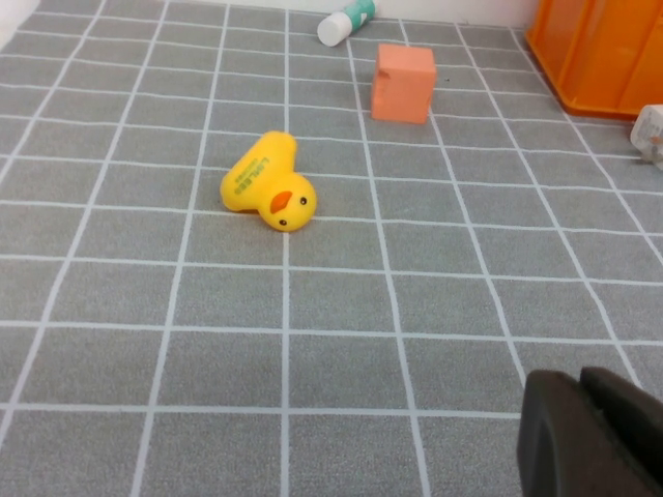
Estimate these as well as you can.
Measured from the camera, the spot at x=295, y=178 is thirty-three centimetres away.
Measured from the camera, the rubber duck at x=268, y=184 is thirty-three centimetres away.
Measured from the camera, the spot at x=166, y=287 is thirty centimetres away.
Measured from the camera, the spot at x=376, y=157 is forty-one centimetres away.
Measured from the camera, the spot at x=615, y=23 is forty-two centimetres away.
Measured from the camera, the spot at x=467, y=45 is fifty-seven centimetres away.
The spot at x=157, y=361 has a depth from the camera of twenty-seven centimetres.
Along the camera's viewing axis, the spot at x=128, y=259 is thirty-one centimetres out.
